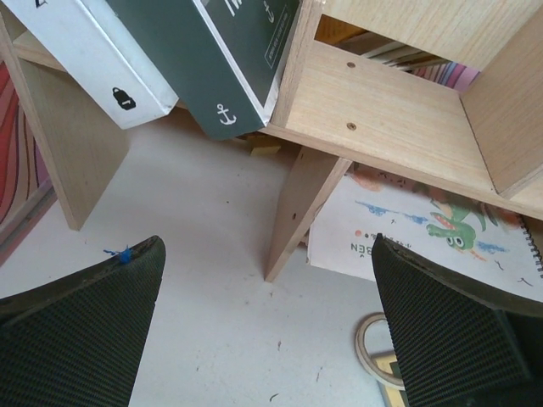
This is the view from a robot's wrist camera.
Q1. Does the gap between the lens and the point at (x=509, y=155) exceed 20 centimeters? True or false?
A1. true

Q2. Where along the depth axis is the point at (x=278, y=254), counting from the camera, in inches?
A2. I'd estimate 15.5 inches.

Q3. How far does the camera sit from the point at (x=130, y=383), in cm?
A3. The camera is 11.4 centimeters from the point at (x=130, y=383).

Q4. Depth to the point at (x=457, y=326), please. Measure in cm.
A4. Around 8.1 centimeters.

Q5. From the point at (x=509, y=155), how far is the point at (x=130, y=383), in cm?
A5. 29.6 centimeters or so.

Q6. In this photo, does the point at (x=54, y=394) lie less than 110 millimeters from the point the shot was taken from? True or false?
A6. true

